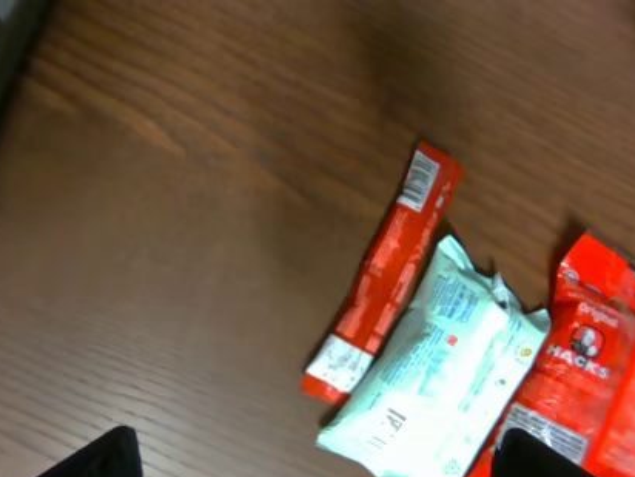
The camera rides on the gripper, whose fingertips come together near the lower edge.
### Could you estimate how far the red snack packet at [603, 400] is from the camera? Answer in cm. Round it. Say it as you would aloud.
Twenty-seven centimetres

### In which direction and by how much should the end effector translate sideways to align with the red snack packet at [603, 400]? Answer in cm. Round it. Say it as you would aloud.
Right: sixteen centimetres

